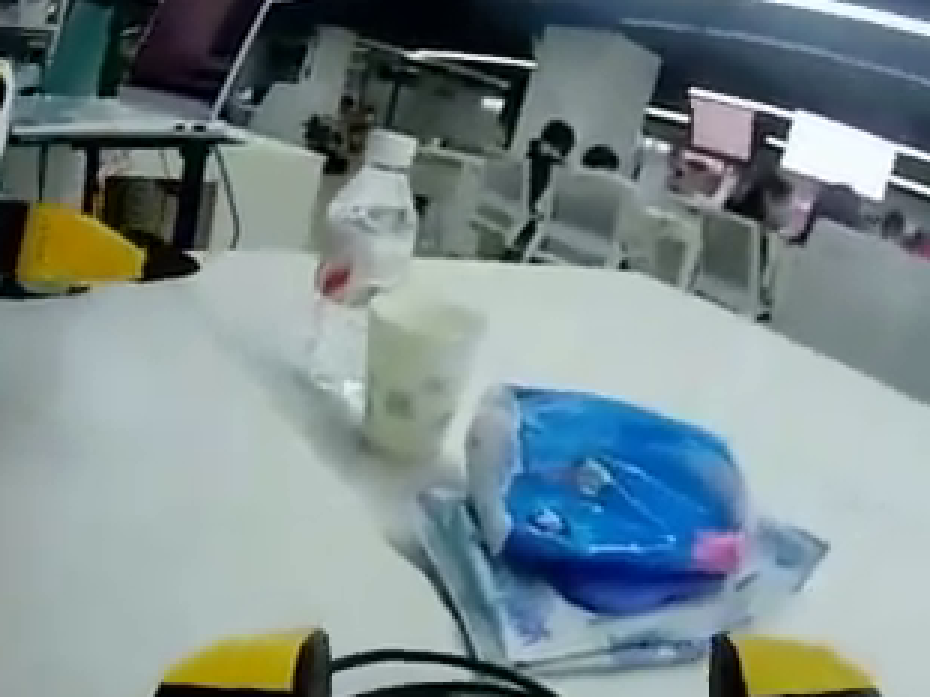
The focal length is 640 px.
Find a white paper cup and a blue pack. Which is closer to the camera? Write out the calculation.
White paper cup: at (423, 339), depth ~ 33.2 cm
Blue pack: at (614, 498), depth ~ 30.0 cm
Compare the depths: 30.0 < 33.2
Closer to the camera: blue pack
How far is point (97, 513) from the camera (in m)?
0.240
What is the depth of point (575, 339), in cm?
71.0
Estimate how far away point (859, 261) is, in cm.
131.7
